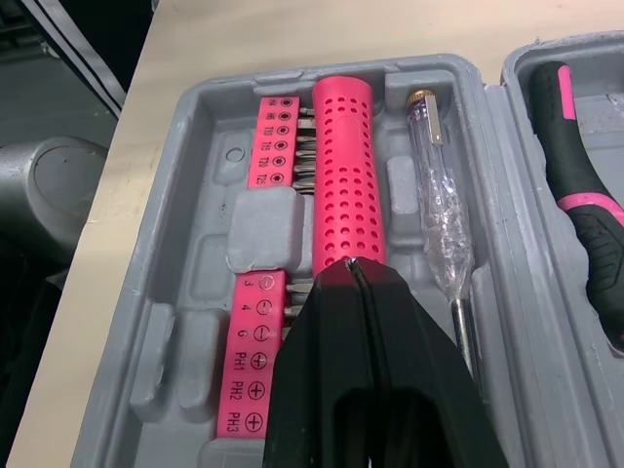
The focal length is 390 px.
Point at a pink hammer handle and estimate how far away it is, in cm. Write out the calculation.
Location: (346, 184)
Opposite edges: (315, 176), (375, 176)
Size in the image = 375 − 315 = 60 px
Actual size ≈ 2.1 cm
Depth = focal length × actual size / size in the image = 390 × 2.1 / 60 = 13.7 cm
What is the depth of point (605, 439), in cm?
9.0
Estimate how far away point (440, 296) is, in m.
0.115
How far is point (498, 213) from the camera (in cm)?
12.1
